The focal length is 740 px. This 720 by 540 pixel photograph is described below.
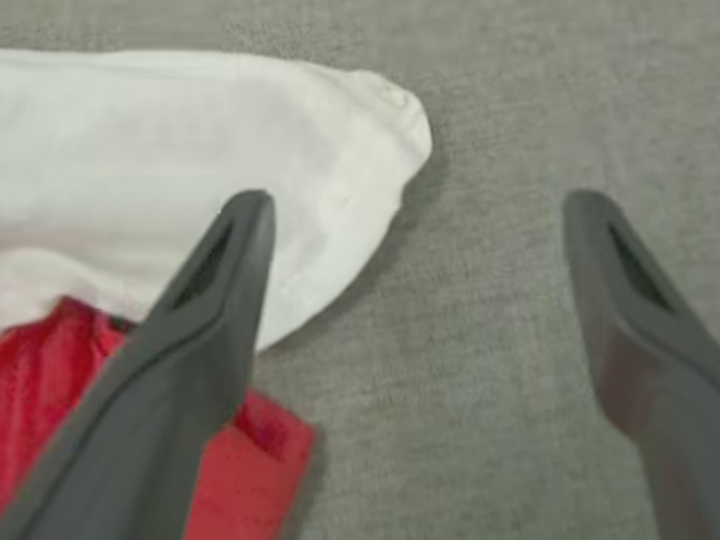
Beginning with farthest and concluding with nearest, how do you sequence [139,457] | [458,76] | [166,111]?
[458,76]
[166,111]
[139,457]

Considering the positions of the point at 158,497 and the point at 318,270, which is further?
the point at 318,270

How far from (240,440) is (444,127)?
0.08 meters

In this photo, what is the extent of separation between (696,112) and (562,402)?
72mm

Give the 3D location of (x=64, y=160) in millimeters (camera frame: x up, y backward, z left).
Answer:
(22, -144, 58)

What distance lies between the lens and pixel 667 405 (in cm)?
7.5

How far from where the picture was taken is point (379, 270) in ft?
0.54

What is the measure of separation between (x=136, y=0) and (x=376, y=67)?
70 millimetres

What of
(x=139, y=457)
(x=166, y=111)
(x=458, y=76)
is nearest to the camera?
(x=139, y=457)

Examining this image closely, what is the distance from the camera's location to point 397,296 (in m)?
0.16

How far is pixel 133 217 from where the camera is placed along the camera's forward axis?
14.8 cm

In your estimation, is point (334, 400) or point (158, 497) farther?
point (334, 400)

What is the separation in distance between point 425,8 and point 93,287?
0.10 meters

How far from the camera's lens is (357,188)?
155mm

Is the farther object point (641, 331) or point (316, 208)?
point (316, 208)

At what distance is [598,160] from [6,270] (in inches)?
5.03

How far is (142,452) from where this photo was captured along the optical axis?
7.4 cm

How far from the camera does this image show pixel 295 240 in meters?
0.16

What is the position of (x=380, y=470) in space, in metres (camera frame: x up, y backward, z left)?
(-0.041, -0.159, -0.005)

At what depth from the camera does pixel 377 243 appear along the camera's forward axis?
0.16m

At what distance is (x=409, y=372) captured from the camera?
161 mm

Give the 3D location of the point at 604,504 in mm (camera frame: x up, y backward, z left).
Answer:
(-46, -149, -49)
